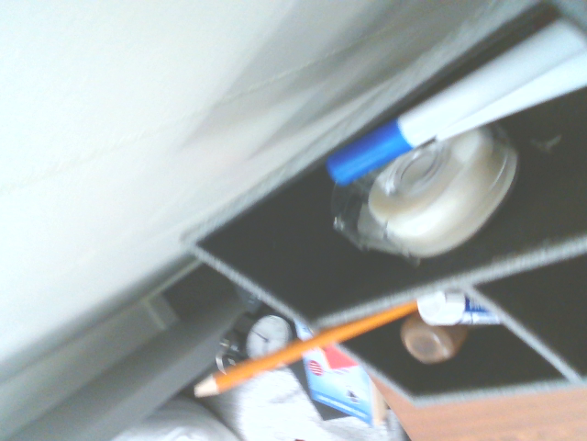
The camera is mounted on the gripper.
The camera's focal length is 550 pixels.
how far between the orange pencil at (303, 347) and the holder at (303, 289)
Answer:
about 0.026 m
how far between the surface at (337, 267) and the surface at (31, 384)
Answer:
about 1.542 m
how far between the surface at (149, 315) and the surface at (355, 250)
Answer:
about 1.612 m
